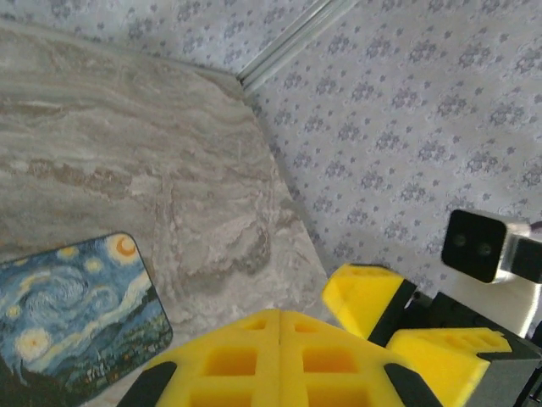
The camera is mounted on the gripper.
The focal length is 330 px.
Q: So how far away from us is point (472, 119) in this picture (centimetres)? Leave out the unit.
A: 58.8
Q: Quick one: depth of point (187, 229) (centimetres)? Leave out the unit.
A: 50.3
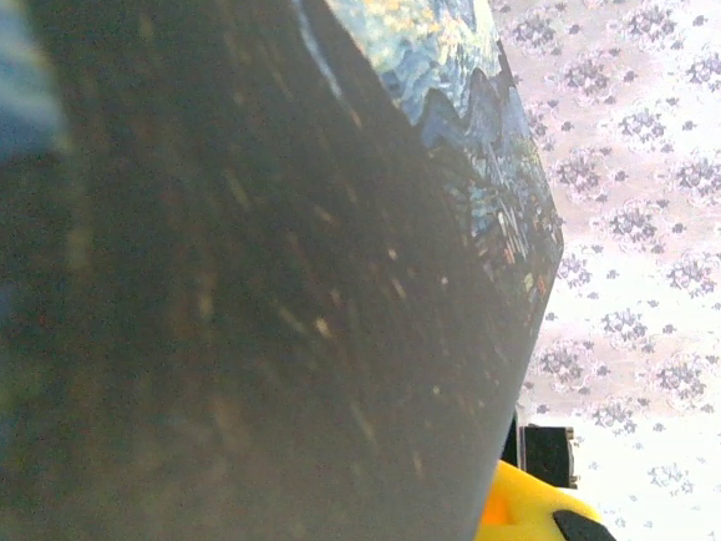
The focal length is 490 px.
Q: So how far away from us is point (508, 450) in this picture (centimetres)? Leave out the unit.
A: 19.3
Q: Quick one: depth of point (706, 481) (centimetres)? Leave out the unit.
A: 53.9
